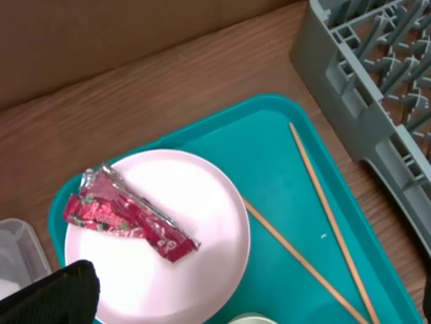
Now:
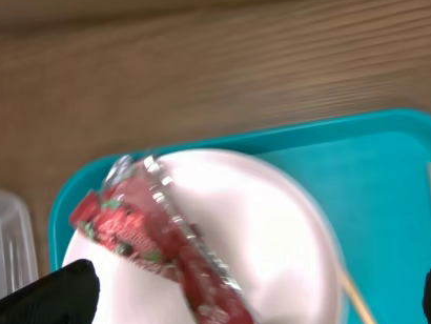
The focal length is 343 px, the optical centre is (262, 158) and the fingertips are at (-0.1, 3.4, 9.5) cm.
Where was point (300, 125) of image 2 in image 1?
[198, 121]
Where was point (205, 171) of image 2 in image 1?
[143, 165]
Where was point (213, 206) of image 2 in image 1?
[153, 185]
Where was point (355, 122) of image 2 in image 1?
[233, 110]
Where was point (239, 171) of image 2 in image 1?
[165, 160]
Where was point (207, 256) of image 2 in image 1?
[156, 213]
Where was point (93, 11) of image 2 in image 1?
[43, 87]
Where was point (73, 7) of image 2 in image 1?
[29, 89]
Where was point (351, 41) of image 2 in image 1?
[221, 62]
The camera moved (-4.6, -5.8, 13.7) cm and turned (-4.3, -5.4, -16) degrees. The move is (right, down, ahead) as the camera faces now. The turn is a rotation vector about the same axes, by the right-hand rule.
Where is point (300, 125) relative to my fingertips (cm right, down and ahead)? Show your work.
Match in image 1: (198, 121)
Lens distortion: small
Corrected for the turn = (198, 121) rotated by (4.3, 5.4, 16) degrees = (246, 84)
Shift in x = 246 - 300 = -54 px
Pixels from centre = 246 - 262 = -16 px
Depth = (focal length * move right - pixels from centre * move ahead) / shift = (343 * (-4.6) - (-16) * 13.7) / (-54) = (-1577.8 - (-219.2)) / (-54) = -1358.6 / (-54) = 25.2 cm
Right of the camera = (x - centre x) * depth / focal length = (300 - 262) * 25.2 / 343 = 2.8 cm
Down from the camera = (y - centre y) * depth / focal length = (125 - 158) * 25.2 / 343 = -2.4 cm
Offset = (right, down, depth) - fingertips = (2.8, -2.4, 25.2) - (-0.1, 3.4, 9.5) = (2.9, -5.8, 15.7) cm
Between the fingers? no
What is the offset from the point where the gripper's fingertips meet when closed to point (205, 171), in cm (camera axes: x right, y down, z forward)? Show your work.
Match in image 1: (143, 165)
Lens distortion: small
Corrected for the turn = (143, 165) rotated by (4.3, 5.4, 16) degrees = (183, 112)
Shift in y = 112 - 171 = -59 px
Pixels from centre = 112 - 158 = -46 px
Depth = (focal length * move down - pixels from centre * move ahead) / shift = (343 * (-5.8) - (-46) * 13.7) / (-59) = (-1989.4 - (-630.2)) / (-59) = -1359.2 / (-59) = 23.0 cm
Right of the camera = (x - centre x) * depth / focal length = (205 - 262) * 23.0 / 343 = -3.8 cm
Down from the camera = (y - centre y) * depth / focal length = (171 - 158) * 23.0 / 343 = 0.9 cm
Offset = (right, down, depth) - fingertips = (-3.8, 0.9, 23.0) - (-0.1, 3.4, 9.5) = (-3.7, -2.5, 13.5) cm
Between the fingers? no
